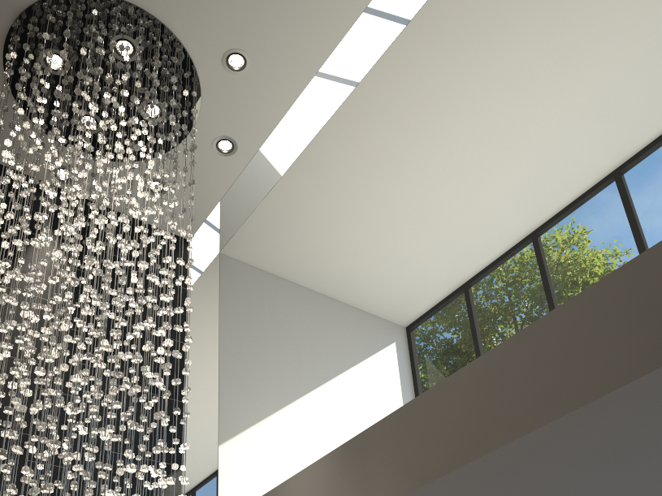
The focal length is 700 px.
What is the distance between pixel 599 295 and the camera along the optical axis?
297 cm

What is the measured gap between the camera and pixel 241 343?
243 inches

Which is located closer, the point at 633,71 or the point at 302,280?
the point at 633,71

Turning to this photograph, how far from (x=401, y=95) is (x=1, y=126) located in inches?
108

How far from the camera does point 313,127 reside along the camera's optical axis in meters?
5.73

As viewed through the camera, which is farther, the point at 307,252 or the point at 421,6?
the point at 307,252

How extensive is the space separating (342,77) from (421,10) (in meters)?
0.68

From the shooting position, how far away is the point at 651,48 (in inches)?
214

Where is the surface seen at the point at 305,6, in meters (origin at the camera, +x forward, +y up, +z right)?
(5.04, 1.48, -0.17)

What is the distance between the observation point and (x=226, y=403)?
568 centimetres

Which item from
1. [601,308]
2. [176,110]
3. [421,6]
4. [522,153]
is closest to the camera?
[601,308]

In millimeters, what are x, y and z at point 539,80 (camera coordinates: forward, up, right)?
(5572, 1158, 1507)

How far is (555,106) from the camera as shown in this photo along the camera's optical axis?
575 cm

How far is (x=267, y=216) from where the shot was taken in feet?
20.9

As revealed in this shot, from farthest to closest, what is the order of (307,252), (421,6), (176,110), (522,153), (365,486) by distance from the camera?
(307,252) → (522,153) → (176,110) → (421,6) → (365,486)

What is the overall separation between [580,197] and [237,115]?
3.03 meters

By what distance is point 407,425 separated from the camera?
11.9ft

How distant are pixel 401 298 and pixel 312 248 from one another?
4.01 ft

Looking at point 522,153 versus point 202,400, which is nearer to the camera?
point 202,400

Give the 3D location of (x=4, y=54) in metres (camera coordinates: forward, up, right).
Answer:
(5.12, 1.22, -2.15)

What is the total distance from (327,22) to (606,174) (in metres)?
2.75

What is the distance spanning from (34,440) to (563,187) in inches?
188

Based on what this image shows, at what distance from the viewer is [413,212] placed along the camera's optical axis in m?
6.47
